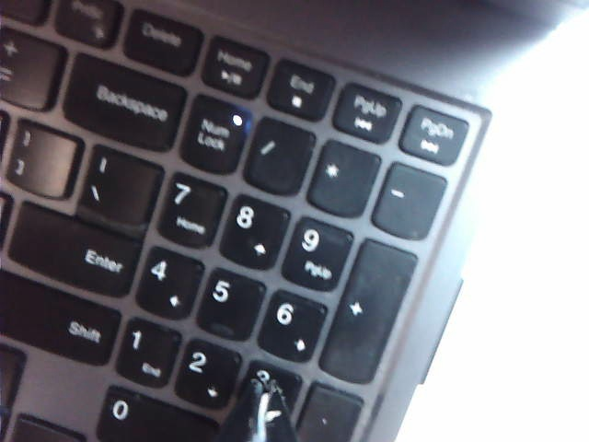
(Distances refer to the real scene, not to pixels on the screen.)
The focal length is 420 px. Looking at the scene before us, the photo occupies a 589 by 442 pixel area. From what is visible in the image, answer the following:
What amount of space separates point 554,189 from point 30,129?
0.132 meters

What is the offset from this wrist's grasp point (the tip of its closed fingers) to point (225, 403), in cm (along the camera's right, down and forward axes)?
(-1.0, 0.8, 0.9)

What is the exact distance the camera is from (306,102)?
0.095 m

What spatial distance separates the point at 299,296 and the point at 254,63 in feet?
0.181

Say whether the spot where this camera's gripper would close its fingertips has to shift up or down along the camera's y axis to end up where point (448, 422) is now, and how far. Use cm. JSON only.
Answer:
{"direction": "down", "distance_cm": 2.2}

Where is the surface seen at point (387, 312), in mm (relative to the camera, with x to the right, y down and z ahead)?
(21, 22, 99)

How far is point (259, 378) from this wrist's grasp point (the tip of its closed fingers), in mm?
7

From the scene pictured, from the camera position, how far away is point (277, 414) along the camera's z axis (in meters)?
0.083

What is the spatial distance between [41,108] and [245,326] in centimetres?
7.0

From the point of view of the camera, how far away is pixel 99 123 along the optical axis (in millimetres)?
98

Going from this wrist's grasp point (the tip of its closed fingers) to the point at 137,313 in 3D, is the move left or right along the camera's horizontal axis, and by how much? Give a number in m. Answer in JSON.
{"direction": "left", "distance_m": 0.031}

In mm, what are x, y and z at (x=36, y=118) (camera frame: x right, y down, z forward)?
(-62, -24, 99)

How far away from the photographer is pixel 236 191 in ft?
0.324

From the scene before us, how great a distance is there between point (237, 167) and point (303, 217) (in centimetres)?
1.9

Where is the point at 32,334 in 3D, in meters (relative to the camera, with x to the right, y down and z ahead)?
(-0.066, 0.029, 0.105)

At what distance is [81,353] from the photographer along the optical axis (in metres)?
0.104

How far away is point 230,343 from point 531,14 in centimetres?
10.0

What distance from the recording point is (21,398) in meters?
0.107

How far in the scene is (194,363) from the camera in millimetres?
103

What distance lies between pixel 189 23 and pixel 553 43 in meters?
0.081

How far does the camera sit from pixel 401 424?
102 millimetres

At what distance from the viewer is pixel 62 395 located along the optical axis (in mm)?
106
